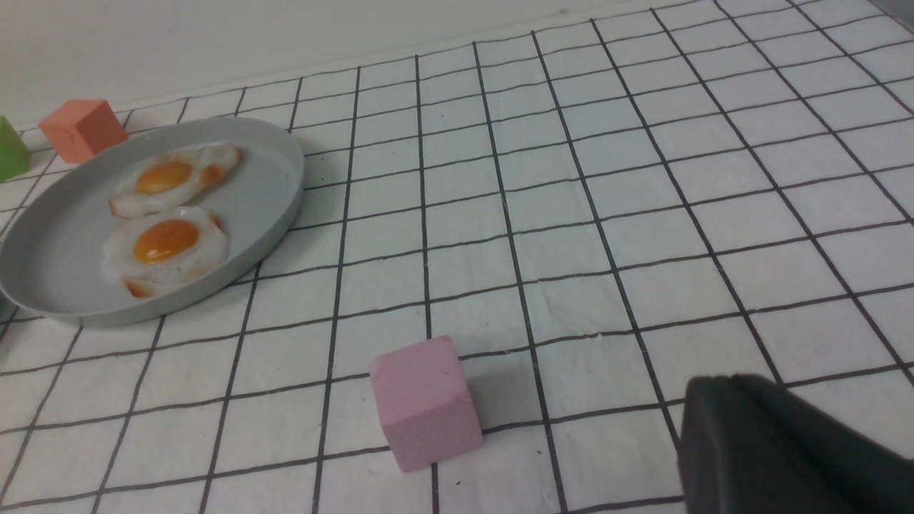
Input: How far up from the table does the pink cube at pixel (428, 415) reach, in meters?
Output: 0.037 m
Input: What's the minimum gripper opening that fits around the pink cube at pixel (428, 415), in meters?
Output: 0.034 m
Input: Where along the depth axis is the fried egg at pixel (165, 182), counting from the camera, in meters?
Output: 0.421 m
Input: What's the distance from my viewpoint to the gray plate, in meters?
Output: 0.398 m
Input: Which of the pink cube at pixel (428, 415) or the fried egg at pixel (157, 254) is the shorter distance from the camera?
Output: the pink cube
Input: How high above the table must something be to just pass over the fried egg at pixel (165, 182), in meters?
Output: 0.016 m
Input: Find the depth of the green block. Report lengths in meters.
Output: 0.484 m
